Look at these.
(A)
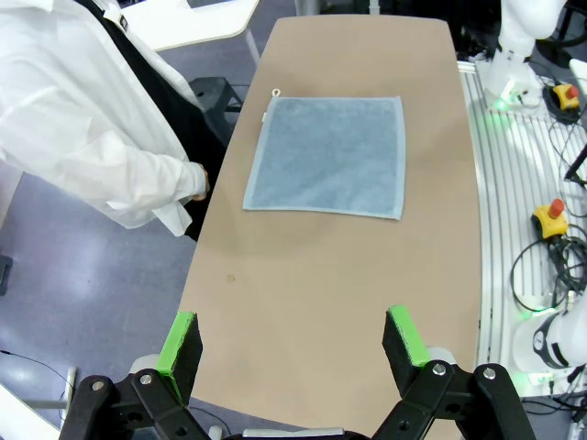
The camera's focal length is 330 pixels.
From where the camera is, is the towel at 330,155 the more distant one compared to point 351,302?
Yes
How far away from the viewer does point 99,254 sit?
Point 99,254 has a depth from the camera of 73.9 inches.
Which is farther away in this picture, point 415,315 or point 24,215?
Of point 415,315 and point 24,215, the one with the larger depth is point 24,215.
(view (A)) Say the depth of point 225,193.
The range from the camera to point 225,193 is 30.0 inches.
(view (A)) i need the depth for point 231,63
The distance between the camera and point 231,63 comes out to 92.4 inches.
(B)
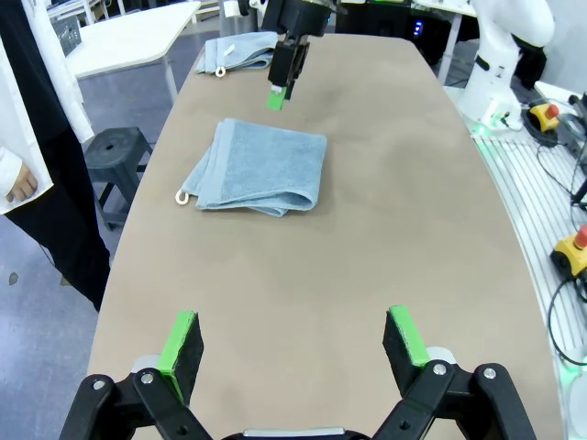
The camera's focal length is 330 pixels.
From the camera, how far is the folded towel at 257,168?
In this image, the depth of the folded towel at 257,168 is roughly 20.2 inches.
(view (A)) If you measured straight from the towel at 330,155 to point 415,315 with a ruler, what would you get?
The 3D distance between the towel at 330,155 and point 415,315 comes to 15.6 inches.
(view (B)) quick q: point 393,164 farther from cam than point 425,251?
Yes
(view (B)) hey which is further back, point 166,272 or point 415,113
Between point 166,272 and point 415,113, the one lying at greater depth is point 415,113.
